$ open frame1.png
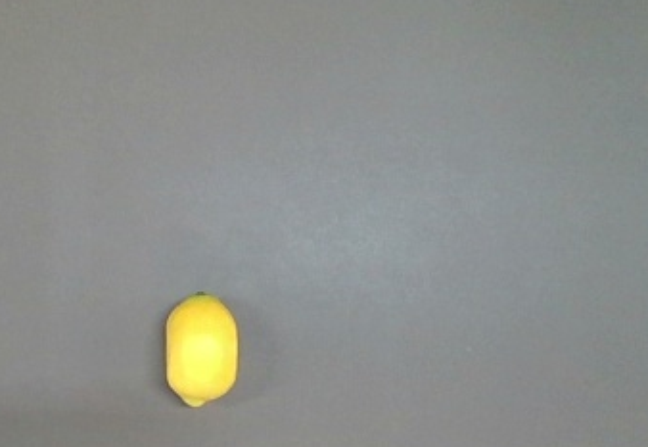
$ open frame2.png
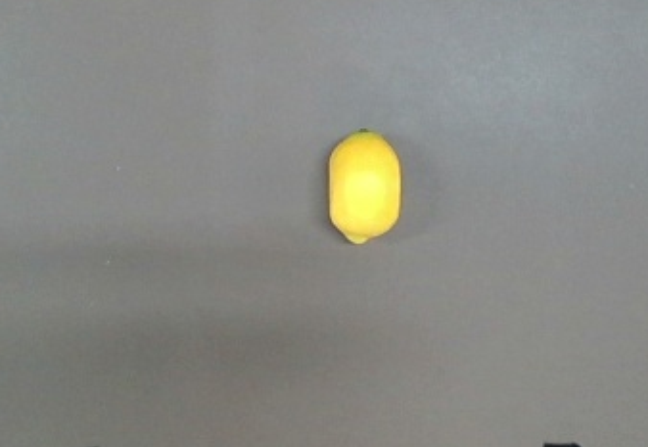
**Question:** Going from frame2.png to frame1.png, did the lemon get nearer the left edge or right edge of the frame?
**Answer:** Left edge

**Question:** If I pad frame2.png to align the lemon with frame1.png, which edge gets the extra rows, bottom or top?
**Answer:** Top

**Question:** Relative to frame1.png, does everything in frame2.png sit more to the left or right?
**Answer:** Right

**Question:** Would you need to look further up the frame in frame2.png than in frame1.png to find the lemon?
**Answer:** Yes

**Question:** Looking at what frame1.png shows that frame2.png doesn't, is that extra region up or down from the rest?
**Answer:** Up

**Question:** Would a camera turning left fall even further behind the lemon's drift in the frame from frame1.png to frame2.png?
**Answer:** Yes

